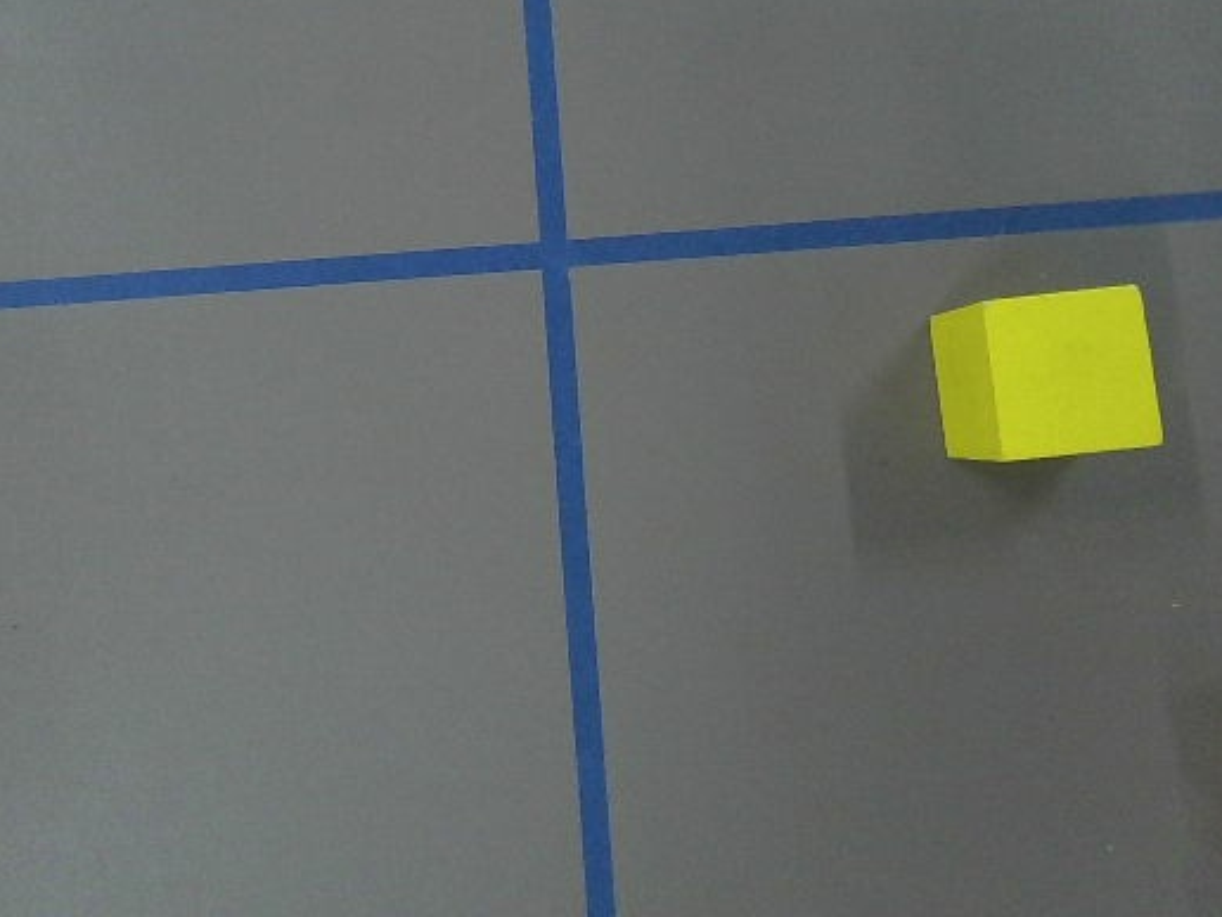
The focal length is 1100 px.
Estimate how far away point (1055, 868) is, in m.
0.381
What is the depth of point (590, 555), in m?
0.396
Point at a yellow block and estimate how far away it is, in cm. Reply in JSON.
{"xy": [1045, 373], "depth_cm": 34.2}
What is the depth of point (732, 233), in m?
0.399
